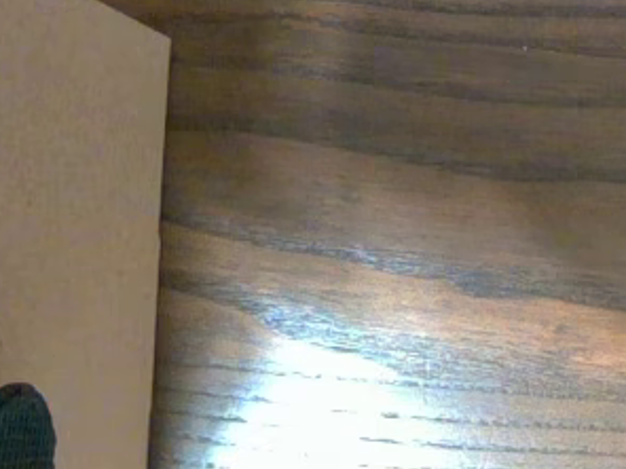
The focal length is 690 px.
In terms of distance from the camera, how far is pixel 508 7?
0.144m

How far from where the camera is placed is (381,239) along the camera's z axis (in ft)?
0.506

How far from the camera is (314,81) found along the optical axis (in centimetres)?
15.3

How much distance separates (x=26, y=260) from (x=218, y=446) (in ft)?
0.244

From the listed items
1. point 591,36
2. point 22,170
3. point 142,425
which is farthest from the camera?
point 142,425

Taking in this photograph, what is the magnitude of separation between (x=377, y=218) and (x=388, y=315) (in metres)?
0.022

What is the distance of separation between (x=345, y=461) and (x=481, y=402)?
0.111ft

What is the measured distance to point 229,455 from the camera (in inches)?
6.51

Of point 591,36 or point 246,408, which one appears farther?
point 246,408

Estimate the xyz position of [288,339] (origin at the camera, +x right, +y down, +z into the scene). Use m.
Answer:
(-0.005, 0.024, 0.160)

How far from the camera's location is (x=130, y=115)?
0.458ft

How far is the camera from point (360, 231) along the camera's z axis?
15.5 centimetres

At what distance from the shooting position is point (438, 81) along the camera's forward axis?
0.148m

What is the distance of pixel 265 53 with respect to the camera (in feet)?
0.507

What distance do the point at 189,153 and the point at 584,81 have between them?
0.090 metres

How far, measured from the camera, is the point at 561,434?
151 millimetres

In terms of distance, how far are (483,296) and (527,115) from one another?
0.041 metres

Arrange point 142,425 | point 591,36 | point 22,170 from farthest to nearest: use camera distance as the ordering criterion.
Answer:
point 142,425 → point 591,36 → point 22,170

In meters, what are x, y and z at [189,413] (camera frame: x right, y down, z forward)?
(-0.028, 0.041, 0.166)

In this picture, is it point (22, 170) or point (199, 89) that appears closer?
point (22, 170)

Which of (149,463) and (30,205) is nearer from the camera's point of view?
(30,205)

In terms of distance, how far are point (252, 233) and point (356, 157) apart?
29 mm

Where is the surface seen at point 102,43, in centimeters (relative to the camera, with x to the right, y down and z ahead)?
(-3.8, -3.5, 12.7)
